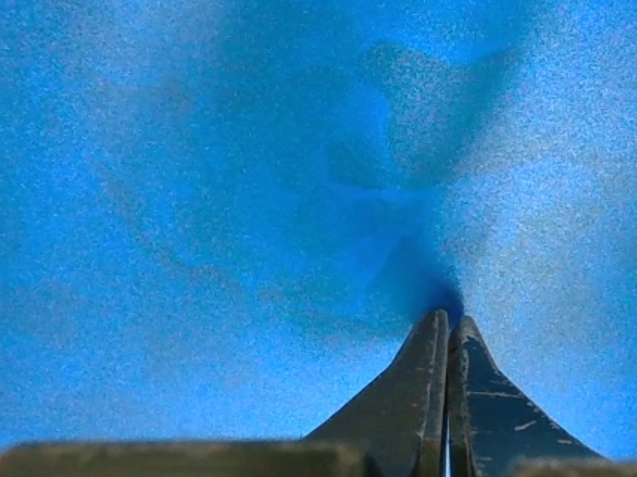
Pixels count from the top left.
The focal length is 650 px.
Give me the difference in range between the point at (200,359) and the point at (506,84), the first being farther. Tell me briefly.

In this image, the point at (200,359) is behind the point at (506,84) by roughly 3.0 centimeters.

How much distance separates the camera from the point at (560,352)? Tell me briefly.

Looking through the camera, the point at (560,352) is about 15.3 centimeters away.

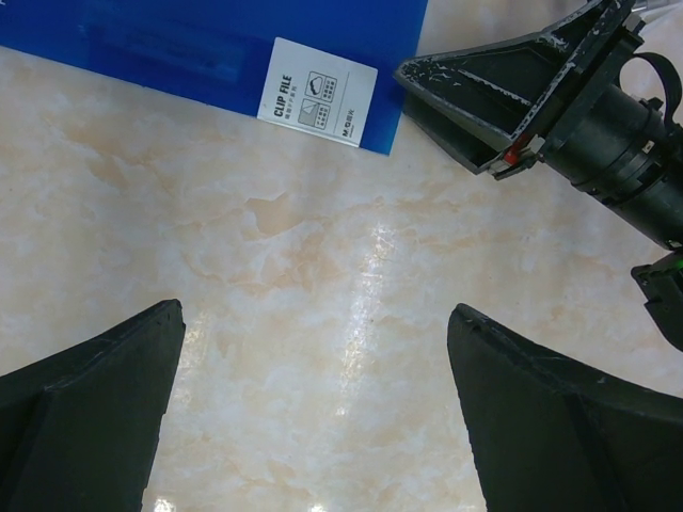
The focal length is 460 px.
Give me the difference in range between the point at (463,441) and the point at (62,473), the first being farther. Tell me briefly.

In this image, the point at (463,441) is behind the point at (62,473) by roughly 32.8 centimeters.

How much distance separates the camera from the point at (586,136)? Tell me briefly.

Looking through the camera, the point at (586,136) is about 27.7 centimeters away.

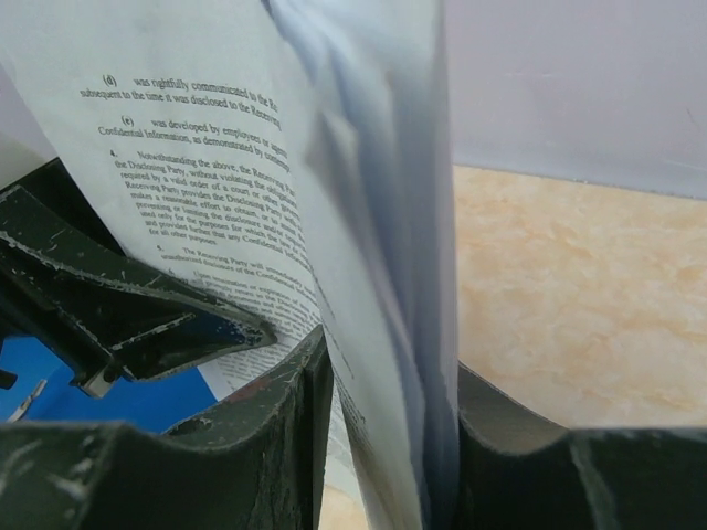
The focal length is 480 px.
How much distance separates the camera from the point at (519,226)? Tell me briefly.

Looking through the camera, the point at (519,226) is about 41.4 centimeters away.

